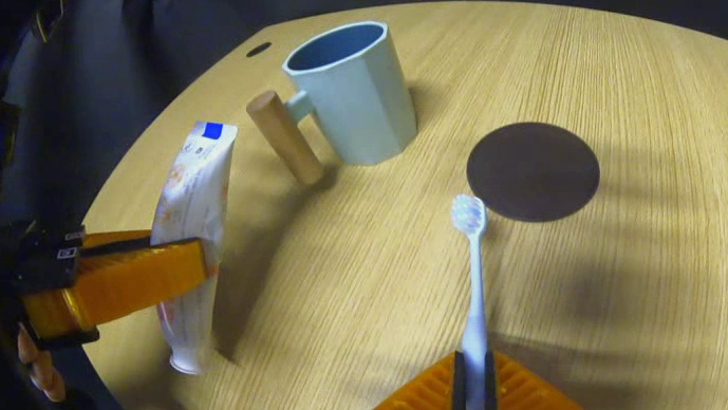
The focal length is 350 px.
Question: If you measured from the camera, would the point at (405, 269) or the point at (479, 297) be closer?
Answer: The point at (479, 297)

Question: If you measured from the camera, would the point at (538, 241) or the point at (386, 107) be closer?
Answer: The point at (538, 241)

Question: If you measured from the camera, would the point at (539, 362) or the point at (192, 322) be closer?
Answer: The point at (539, 362)

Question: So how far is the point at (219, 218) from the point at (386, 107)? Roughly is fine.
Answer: Approximately 5 in

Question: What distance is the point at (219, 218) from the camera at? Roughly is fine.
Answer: Approximately 7 in

